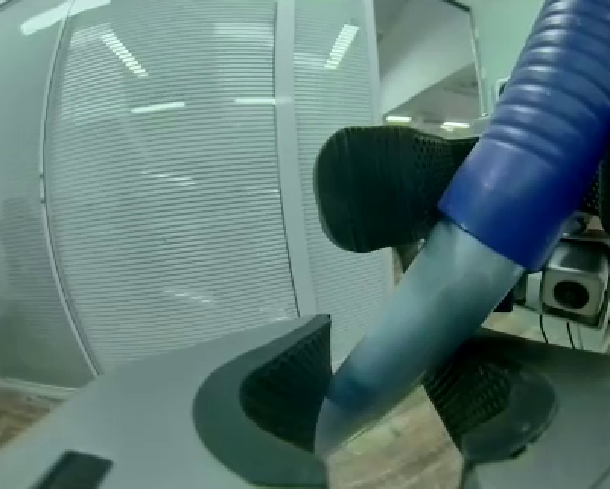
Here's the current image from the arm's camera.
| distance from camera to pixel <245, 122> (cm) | 101.5 |
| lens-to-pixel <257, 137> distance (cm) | 104.0 |
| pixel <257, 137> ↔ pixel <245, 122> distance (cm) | 9.4 |
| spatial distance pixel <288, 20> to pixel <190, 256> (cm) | 128.1 |
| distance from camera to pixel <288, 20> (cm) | 89.2 |
